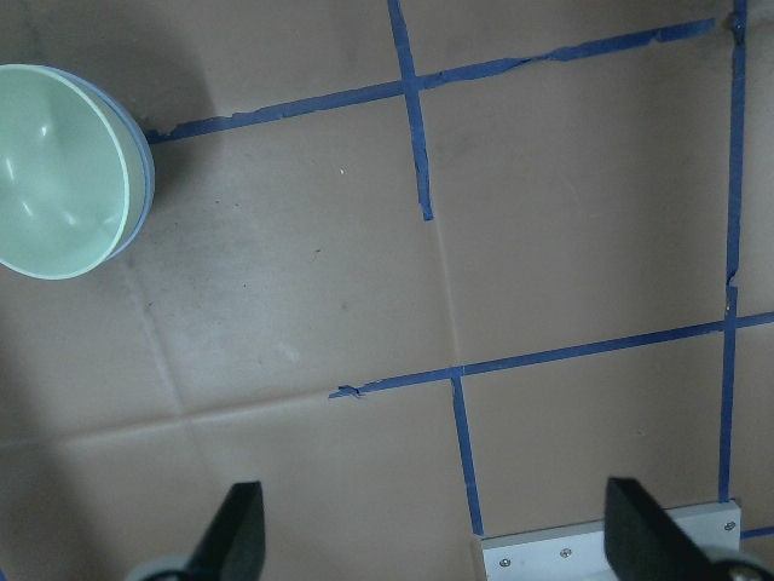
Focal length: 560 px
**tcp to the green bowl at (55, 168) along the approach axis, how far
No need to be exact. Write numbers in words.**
twenty-seven centimetres

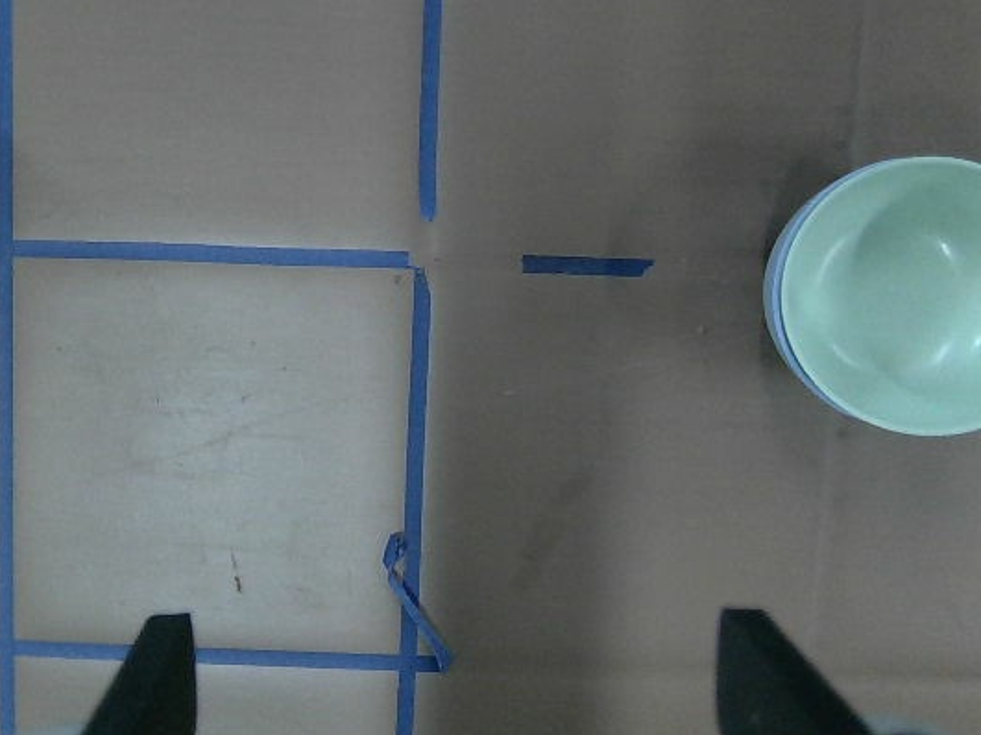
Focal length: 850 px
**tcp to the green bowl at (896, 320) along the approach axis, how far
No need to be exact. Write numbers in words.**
thirty-two centimetres

